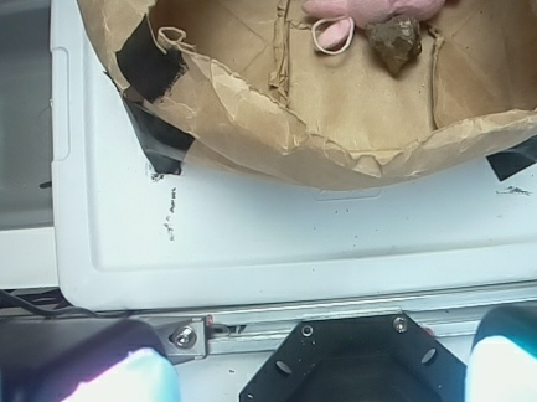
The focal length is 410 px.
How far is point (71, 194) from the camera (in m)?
0.286
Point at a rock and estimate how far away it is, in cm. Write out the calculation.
Location: (393, 41)
Edges: (376, 54), (419, 33)
Span in the image = sqrt((419 - 376)**2 + (54 - 33)**2) = 48 px
Physical span ~ 3.0 cm
Depth = focal length * physical span / span in the image = 410 * 3.0 / 48 = 25.6 cm
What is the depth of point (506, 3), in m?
0.279
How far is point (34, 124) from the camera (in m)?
0.329
